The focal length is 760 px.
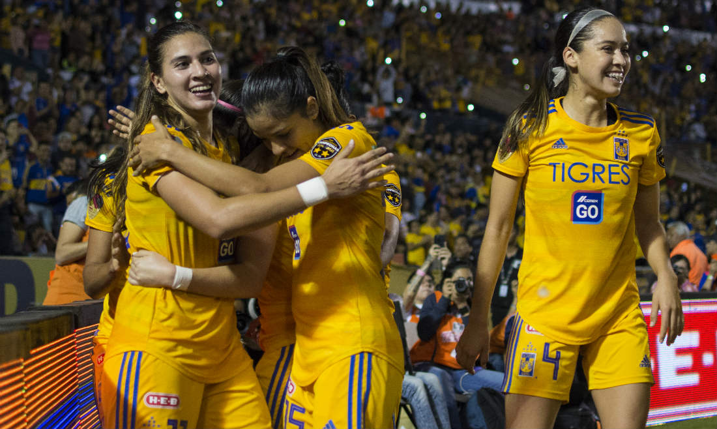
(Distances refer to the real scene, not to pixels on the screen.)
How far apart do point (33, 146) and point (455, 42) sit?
16888 mm

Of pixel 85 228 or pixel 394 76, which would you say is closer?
pixel 85 228

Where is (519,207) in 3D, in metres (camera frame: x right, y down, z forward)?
(3.66, -0.16, 17.31)

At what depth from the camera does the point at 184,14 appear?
683 inches

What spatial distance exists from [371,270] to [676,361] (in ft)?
13.8

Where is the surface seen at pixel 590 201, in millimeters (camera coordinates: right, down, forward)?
(984, -54, 3238)

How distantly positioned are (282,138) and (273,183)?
0.95ft

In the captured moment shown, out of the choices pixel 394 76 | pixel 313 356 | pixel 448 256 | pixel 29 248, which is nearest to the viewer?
pixel 313 356

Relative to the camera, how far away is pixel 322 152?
107 inches

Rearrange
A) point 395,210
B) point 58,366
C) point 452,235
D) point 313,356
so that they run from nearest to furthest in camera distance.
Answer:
point 313,356, point 58,366, point 395,210, point 452,235

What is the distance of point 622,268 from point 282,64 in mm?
1686

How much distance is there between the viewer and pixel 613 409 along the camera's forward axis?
314 cm

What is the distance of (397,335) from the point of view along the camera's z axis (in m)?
2.74

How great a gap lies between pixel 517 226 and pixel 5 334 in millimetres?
13678

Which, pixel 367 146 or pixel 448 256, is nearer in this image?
pixel 367 146

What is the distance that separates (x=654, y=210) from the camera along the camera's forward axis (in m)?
3.51

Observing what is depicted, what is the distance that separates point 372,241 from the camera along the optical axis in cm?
279

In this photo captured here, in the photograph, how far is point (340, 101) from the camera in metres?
3.65

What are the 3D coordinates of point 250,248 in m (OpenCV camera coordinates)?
(-0.40, 0.13, 2.80)

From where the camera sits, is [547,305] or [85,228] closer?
[547,305]

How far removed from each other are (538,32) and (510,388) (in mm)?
26598

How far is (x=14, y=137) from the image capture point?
10.8 m

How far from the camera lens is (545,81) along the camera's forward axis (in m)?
3.54
